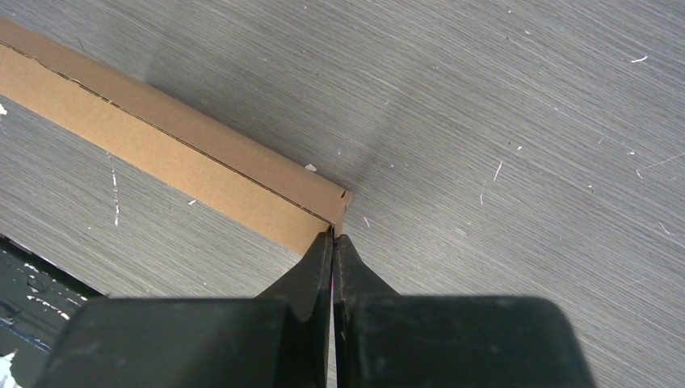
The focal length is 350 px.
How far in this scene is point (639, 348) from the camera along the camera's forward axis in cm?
28.5

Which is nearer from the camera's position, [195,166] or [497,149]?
[195,166]

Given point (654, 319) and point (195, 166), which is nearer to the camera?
point (195, 166)

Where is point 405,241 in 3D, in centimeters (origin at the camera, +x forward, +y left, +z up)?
(29.2, -5.6, -3.6)

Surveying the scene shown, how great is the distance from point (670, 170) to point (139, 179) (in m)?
0.438

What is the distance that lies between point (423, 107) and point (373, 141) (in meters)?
0.048

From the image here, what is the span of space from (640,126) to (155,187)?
1.321 ft

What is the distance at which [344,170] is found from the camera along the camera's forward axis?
29.1cm

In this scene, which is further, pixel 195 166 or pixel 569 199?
pixel 569 199

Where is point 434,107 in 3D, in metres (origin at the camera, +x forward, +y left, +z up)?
(0.283, -0.078, 0.073)

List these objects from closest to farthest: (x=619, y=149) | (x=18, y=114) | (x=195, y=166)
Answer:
(x=195, y=166) < (x=619, y=149) < (x=18, y=114)

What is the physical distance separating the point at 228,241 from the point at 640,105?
35.2 cm

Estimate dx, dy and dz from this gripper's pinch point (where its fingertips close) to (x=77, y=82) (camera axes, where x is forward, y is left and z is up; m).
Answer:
(0.004, 0.113, 0.070)

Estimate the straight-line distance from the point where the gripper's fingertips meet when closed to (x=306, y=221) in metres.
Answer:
0.013

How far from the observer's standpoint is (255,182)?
15.1cm

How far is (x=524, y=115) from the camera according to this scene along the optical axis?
0.279 metres

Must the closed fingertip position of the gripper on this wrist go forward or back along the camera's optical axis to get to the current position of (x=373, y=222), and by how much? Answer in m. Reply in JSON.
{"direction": "forward", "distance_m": 0.143}

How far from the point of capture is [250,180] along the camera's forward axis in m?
0.151

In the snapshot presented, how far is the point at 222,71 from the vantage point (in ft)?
0.957

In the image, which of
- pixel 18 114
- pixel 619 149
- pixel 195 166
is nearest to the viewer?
pixel 195 166

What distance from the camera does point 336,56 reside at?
285mm

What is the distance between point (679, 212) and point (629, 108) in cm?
9.3

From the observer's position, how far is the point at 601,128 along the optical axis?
10.87 inches

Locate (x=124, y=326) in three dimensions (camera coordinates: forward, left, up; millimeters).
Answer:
(32, 20, -12)

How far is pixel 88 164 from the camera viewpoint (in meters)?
0.304

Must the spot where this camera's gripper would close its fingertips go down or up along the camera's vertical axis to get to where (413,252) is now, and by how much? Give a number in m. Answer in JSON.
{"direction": "down", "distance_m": 0.027}

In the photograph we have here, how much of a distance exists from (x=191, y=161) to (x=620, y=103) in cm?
31.8
